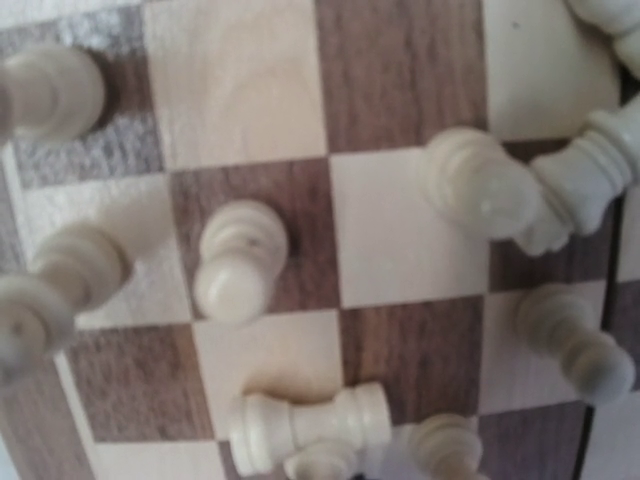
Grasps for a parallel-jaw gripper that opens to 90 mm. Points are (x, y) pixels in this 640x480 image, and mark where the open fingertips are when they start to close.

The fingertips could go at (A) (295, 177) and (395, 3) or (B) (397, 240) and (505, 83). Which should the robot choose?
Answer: B

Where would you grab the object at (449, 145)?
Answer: [[409, 268], [526, 76]]

